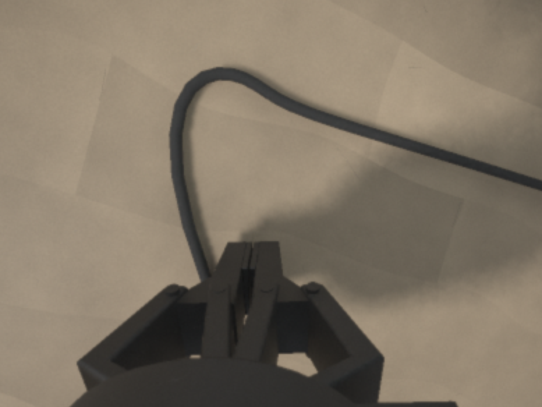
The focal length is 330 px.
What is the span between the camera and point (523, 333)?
0.563 feet

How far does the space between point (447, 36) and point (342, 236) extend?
10.0 cm

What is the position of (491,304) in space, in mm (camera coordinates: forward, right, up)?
(166, 115, -53)

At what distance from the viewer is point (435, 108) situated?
146 mm

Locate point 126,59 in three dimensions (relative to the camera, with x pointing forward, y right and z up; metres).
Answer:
(0.131, -0.055, 0.055)

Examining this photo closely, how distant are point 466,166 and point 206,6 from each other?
13.0 cm

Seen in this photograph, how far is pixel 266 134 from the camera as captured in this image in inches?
5.55

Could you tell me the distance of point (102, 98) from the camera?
13.3 cm

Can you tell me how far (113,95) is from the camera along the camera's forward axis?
0.436 feet

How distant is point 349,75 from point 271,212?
0.068 metres

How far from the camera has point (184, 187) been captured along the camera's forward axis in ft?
0.450

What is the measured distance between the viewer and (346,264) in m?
0.154

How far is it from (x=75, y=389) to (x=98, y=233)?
71 millimetres

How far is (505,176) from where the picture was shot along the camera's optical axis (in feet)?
0.493

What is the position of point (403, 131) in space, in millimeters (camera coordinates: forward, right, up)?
(147, 60, 33)

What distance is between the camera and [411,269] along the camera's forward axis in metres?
0.158
